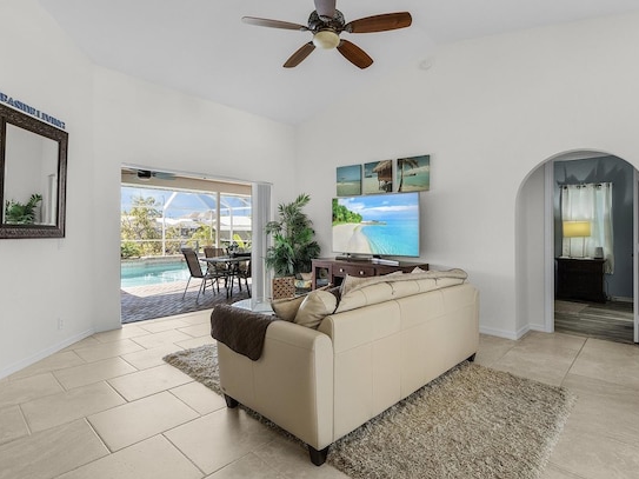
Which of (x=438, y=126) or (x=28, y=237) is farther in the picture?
(x=438, y=126)

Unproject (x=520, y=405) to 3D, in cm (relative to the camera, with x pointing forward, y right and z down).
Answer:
(246, 136, 112)

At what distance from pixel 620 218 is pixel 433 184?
148 inches

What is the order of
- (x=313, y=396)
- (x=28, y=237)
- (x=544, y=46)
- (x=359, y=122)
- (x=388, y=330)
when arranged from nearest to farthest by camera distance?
(x=313, y=396), (x=388, y=330), (x=28, y=237), (x=544, y=46), (x=359, y=122)

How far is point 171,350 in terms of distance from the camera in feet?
11.8

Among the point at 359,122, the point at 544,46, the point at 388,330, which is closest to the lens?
the point at 388,330

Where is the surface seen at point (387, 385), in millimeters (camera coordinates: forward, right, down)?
(2215, 418, 896)

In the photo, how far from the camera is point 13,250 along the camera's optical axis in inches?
120

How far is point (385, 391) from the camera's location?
220 cm

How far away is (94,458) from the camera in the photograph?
6.18 ft

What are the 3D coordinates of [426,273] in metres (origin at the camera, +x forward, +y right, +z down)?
(2.84, 0.84, 0.27)

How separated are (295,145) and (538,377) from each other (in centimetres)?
500

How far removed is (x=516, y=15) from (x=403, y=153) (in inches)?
73.5

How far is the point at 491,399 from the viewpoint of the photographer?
8.33 feet

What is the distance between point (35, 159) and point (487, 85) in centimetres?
472

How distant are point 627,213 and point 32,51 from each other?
26.8ft

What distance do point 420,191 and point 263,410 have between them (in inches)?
139

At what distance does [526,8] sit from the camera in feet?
11.6

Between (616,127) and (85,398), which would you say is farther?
(616,127)

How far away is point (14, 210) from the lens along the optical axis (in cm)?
300

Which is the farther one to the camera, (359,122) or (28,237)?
(359,122)

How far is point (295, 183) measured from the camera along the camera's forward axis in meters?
6.45

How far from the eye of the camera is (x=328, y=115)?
5884 mm
